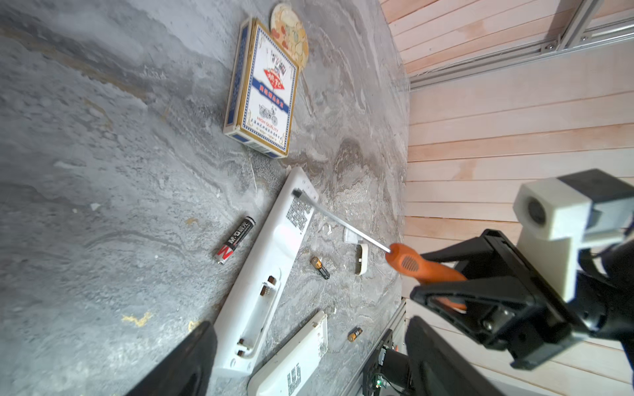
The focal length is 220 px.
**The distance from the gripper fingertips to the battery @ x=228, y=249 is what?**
0.106 meters

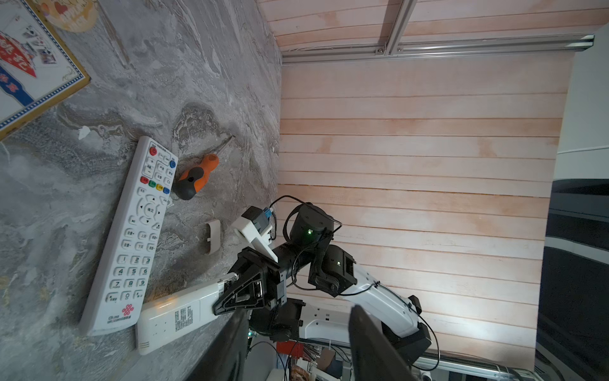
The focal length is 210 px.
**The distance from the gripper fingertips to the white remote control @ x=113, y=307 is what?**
0.204 meters

